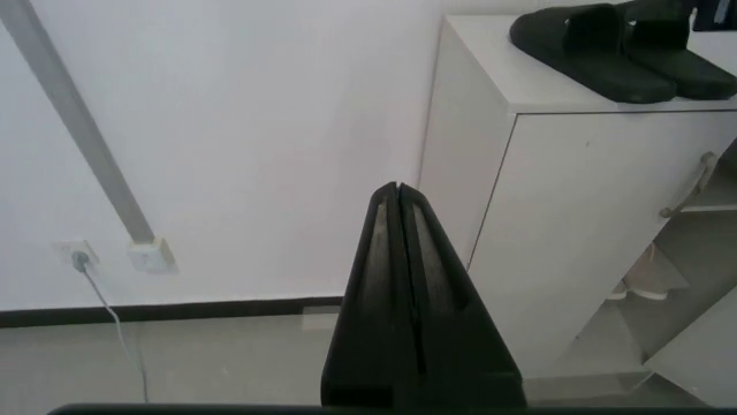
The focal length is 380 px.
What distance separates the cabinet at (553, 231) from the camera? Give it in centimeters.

40.9 centimetres

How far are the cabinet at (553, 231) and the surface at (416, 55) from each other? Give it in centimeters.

30.2 centimetres

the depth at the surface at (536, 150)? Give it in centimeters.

32.7 centimetres

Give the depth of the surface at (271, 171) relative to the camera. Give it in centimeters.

64.5 centimetres

